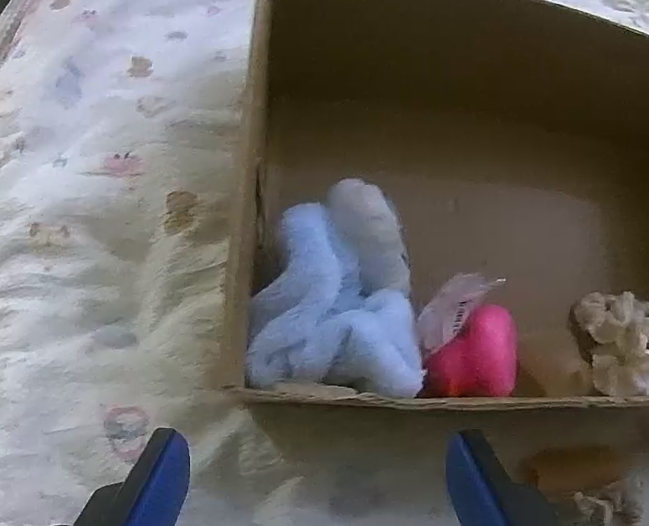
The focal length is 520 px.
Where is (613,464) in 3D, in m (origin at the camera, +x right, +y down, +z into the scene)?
(0.143, 0.096, 0.211)

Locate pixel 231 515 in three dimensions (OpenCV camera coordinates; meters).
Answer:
(-0.038, 0.102, 0.189)

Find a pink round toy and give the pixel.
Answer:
(474, 353)

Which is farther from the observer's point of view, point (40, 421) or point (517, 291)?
point (517, 291)

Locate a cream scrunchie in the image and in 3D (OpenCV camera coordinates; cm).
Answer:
(618, 335), at (16.1, 3.7, 24.7)

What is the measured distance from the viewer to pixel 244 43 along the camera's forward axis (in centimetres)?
41.9

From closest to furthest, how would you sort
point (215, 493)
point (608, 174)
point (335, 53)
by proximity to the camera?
1. point (215, 493)
2. point (335, 53)
3. point (608, 174)

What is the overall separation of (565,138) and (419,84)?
111 mm

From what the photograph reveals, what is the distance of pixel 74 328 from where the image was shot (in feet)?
0.778

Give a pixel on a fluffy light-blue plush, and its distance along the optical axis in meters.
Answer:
[324,308], 0.196 meters

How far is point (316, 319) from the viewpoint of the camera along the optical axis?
0.194 meters

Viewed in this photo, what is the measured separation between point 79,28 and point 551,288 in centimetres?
37.7

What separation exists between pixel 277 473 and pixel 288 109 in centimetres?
19.9

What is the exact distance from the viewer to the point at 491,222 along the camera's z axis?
0.281m

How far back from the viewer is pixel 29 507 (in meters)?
0.178

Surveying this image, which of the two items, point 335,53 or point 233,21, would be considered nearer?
point 335,53

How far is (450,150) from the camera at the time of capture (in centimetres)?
29.4

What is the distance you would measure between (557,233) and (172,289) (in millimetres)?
221

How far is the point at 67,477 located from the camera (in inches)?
7.45

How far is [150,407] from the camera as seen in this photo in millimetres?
208
